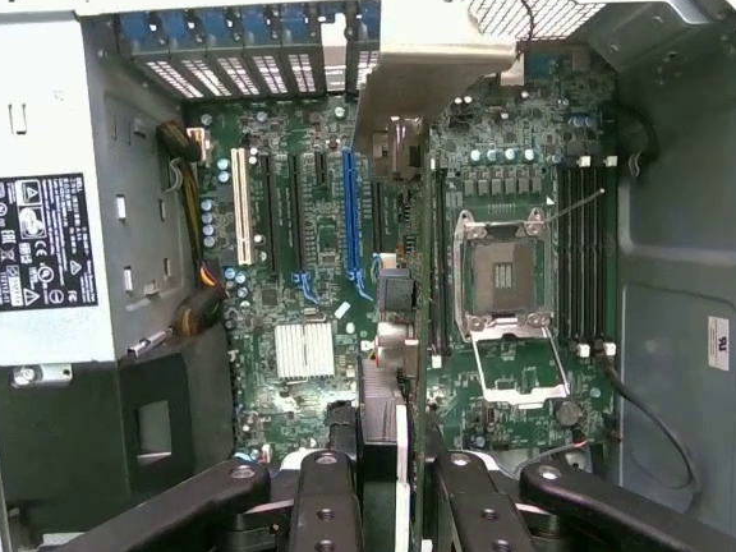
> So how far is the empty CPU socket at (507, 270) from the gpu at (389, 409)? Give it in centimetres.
28.6
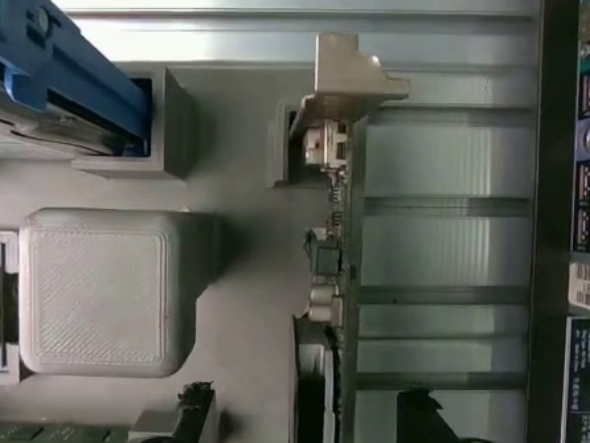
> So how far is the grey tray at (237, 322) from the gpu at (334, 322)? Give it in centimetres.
8.3
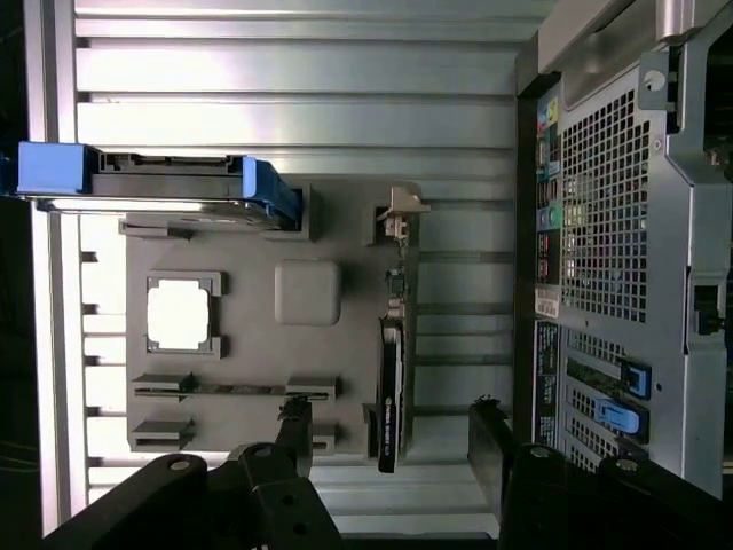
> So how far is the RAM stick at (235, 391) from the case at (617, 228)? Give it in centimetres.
26.1
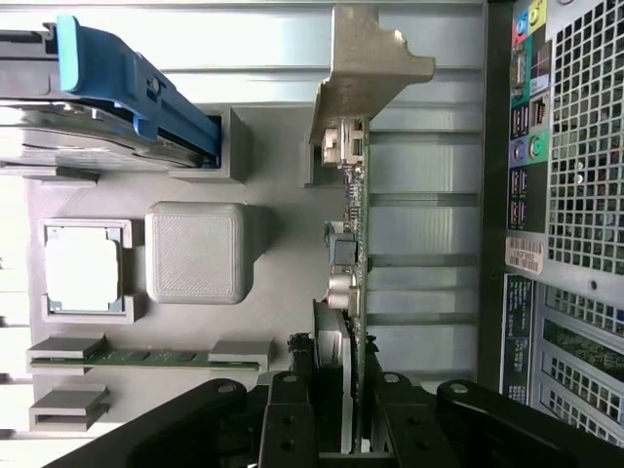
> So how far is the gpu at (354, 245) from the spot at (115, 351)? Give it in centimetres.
19.3
